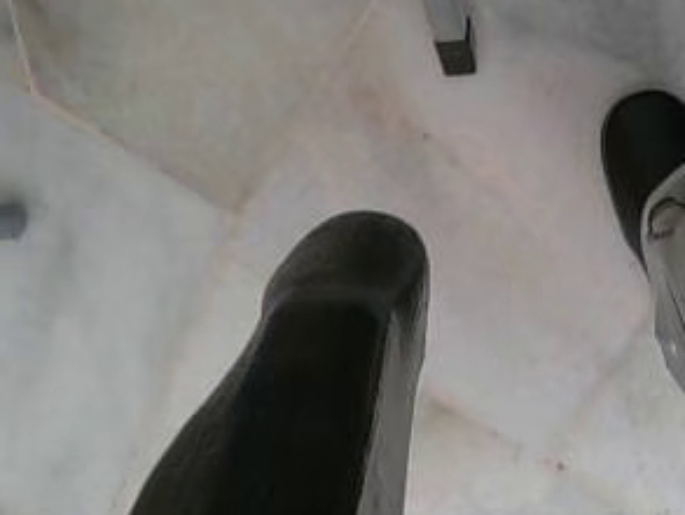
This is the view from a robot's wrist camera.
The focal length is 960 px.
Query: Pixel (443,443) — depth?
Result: 26.5 inches.
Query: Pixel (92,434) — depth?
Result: 29.2 inches.
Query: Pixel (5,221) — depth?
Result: 28.0 inches.
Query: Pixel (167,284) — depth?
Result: 27.7 inches.
